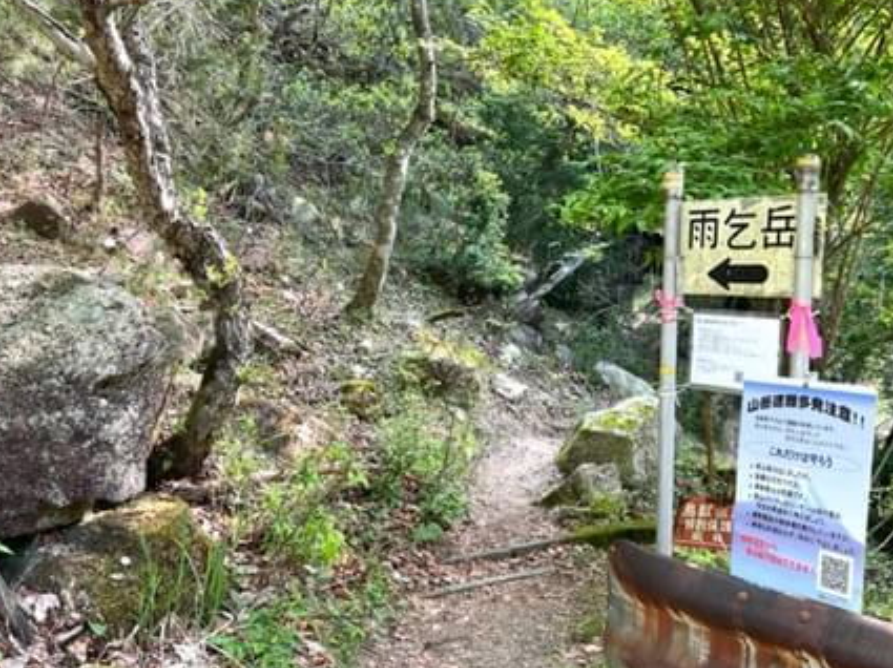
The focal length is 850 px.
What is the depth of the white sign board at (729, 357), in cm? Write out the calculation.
Edge pixels: (688, 350), (781, 350)
True span across the view ~ 32.6 cm
Span in the image = 781 - 688 = 93 px
Distance from the camera = focal length * true span / span in the image = 850 * 32.6 / 93 = 298.0 cm
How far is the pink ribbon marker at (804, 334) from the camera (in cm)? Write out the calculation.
Edge pixels: (809, 303), (809, 359)
True span across the view ~ 18.5 cm
Span in the image = 359 - 303 = 56 px
Distance from the camera = focal length * true span / span in the image = 850 * 18.5 / 56 = 280.8 cm
